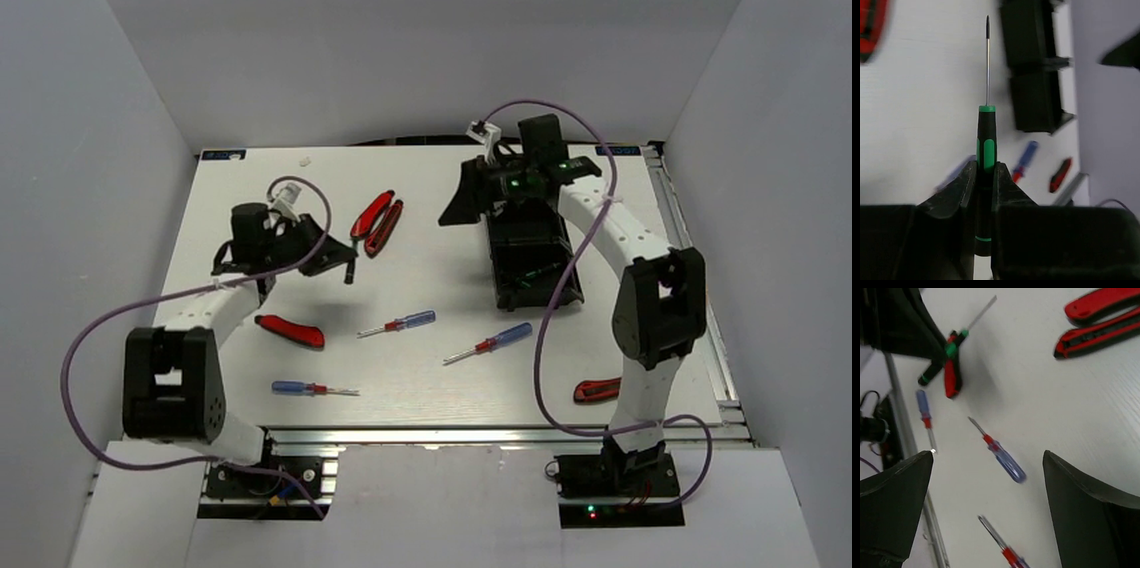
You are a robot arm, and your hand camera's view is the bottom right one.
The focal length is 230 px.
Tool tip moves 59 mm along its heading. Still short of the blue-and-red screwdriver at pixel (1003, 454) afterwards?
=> yes
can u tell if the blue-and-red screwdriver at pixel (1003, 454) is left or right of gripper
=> right
